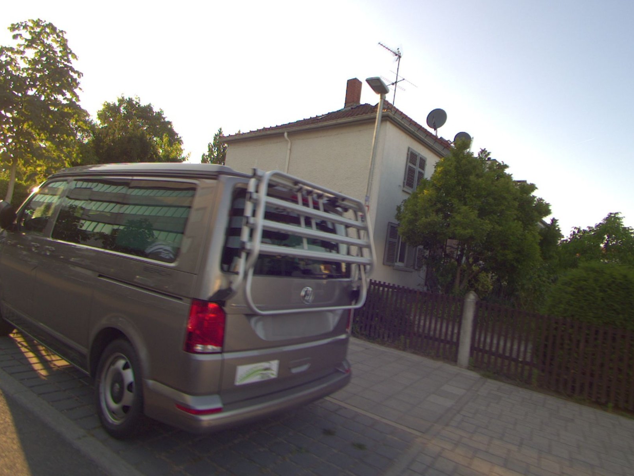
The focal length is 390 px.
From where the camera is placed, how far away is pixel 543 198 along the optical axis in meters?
10.2

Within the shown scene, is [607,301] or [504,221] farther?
[504,221]

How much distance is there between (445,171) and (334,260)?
791cm

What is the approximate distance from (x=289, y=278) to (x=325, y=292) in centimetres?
46

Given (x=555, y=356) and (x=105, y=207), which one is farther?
(x=555, y=356)

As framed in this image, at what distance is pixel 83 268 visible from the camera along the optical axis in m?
3.18

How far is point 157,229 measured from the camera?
2.80 meters

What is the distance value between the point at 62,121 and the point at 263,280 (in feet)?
20.3

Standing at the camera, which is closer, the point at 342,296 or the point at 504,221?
the point at 342,296

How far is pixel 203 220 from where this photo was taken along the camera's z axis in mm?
2539

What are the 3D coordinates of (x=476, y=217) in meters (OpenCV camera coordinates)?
(4.08, -0.50, 9.88)

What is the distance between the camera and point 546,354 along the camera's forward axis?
563 centimetres

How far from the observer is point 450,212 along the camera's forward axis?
10374 mm

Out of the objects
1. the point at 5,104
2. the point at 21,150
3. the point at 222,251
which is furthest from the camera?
the point at 21,150

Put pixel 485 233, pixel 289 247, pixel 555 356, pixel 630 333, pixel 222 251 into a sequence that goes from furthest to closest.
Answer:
pixel 485 233, pixel 555 356, pixel 630 333, pixel 289 247, pixel 222 251

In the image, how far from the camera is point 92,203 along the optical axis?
3406 millimetres

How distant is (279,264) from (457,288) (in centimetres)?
976

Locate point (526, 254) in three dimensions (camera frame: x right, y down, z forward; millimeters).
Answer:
(5144, 385, 9415)

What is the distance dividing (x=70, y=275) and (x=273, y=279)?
186cm

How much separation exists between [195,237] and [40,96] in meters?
6.58

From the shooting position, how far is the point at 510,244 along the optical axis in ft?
31.6

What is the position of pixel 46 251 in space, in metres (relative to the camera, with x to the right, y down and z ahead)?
(-2.55, 0.13, 3.78)

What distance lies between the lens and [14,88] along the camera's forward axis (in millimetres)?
6054
